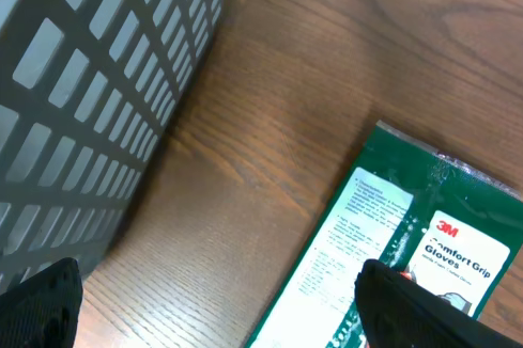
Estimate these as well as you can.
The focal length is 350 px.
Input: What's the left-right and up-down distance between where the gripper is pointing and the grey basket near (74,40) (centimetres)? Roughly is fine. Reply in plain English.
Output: 6 centimeters left and 5 centimeters up.
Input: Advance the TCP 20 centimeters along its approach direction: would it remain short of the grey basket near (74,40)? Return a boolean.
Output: False
